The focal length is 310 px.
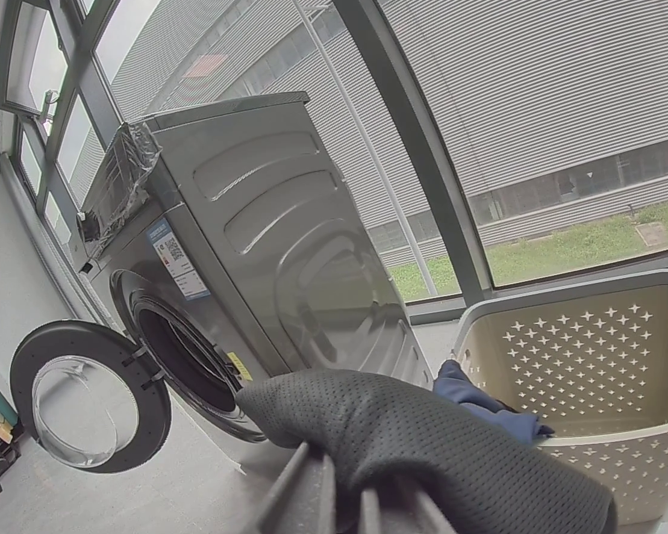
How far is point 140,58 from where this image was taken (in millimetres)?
1214

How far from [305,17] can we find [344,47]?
16.4cm

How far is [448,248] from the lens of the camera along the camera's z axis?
2.863ft

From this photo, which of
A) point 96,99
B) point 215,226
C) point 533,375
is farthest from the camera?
point 96,99

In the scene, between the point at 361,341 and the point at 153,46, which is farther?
the point at 153,46

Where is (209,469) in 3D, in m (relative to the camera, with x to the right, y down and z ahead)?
(-0.425, 0.696, 0.917)

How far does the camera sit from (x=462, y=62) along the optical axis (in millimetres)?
729

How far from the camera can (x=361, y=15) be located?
2.133 ft

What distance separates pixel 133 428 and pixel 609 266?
57.56 inches

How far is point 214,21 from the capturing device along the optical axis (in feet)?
3.146

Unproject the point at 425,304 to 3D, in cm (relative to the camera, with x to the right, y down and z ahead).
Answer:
(35.1, 14.4, 116.8)

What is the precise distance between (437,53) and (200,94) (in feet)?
3.168

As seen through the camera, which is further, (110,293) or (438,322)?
(438,322)

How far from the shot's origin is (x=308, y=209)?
1.748 feet

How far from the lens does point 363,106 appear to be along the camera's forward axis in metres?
0.897

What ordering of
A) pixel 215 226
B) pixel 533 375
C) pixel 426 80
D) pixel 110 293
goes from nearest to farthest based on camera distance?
pixel 215 226
pixel 533 375
pixel 110 293
pixel 426 80

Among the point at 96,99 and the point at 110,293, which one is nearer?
the point at 110,293

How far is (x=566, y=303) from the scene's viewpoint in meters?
0.430

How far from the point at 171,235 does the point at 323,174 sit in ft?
1.076

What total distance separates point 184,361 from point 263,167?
53.7 centimetres

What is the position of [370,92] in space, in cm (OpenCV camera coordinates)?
(11.0, -52.7, 86.1)

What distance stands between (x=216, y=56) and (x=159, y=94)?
453mm

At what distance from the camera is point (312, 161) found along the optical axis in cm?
56.9
